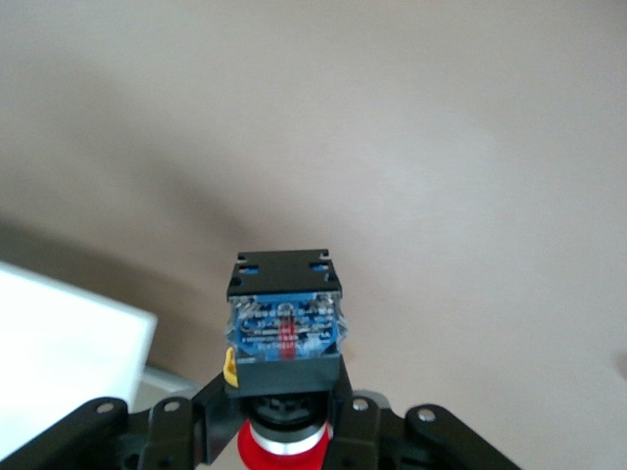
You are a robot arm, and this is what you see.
Measured from the camera, the farther of the red button at pixel x=282, y=333 and the point at x=62, y=32 is the point at x=62, y=32.
The point at x=216, y=429 and the point at x=218, y=290 differ in depth, and the closer of them is the point at x=216, y=429.
In camera coordinates, the point at x=382, y=280 has a depth of 37 cm.
The z-distance from the camera to the point at x=154, y=325 is 38 cm.
In this image, the depth of the point at x=187, y=143 is roughly 36 cm.
Seen from the camera, the point at x=453, y=168 lies at a depth of 35 cm.
The actual distance between the point at x=218, y=290 and the red button at pixel x=282, y=333 is close to 27 cm.
